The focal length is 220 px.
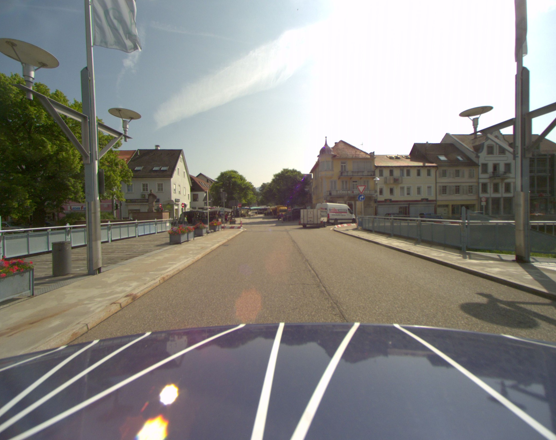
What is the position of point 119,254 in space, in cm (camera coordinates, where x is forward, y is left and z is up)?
(887, 618, -134)

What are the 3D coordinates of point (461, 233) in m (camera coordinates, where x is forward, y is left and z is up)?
(7.35, -6.16, -0.44)

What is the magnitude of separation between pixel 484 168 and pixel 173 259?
51.3m

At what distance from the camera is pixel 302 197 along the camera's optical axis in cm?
4219

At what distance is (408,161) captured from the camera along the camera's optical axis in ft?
127

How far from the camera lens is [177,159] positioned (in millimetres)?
38033

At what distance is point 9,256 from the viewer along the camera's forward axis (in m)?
7.34

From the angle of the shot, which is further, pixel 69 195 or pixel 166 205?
pixel 166 205

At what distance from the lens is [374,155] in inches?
1441

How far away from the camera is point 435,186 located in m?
37.5

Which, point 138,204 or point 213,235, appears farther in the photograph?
point 138,204

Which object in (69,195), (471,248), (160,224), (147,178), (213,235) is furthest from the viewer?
(147,178)

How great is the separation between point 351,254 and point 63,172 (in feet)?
69.9

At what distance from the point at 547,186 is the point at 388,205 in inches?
1195

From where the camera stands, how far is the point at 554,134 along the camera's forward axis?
4.81 m

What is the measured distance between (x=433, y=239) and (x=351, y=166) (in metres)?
30.1

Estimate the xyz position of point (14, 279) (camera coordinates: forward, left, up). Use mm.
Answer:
(3877, 4436, -985)

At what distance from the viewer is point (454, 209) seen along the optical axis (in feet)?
129

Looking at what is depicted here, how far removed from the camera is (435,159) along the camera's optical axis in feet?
126

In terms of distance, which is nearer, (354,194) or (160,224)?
(160,224)

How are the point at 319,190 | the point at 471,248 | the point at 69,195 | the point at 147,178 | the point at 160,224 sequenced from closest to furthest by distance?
the point at 471,248 → the point at 160,224 → the point at 69,195 → the point at 147,178 → the point at 319,190

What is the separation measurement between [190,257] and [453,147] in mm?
52269

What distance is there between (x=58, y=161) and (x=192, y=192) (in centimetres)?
3240
